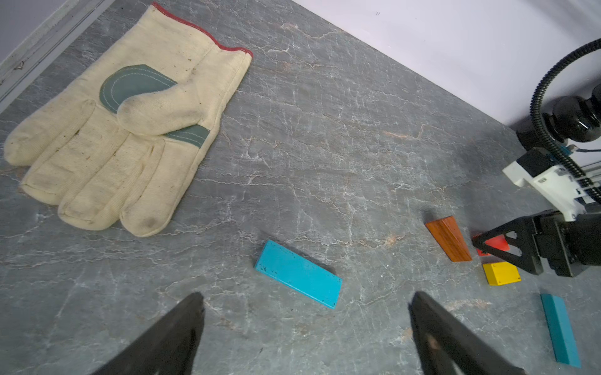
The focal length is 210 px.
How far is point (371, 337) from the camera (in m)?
0.232
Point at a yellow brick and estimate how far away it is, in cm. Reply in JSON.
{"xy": [501, 274], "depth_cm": 31.6}
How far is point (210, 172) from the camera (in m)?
0.231
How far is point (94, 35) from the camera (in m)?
0.236
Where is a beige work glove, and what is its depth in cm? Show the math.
Position in the image: (124, 130)
Opposite edges: (65, 222), (176, 17)
Apparent span = √((176 - 65)² + (222 - 17)²) = 233 px
Real span ≈ 24.8 cm
Distance = focal length · real span / apparent span = 210 · 24.8 / 233 = 22.4 cm
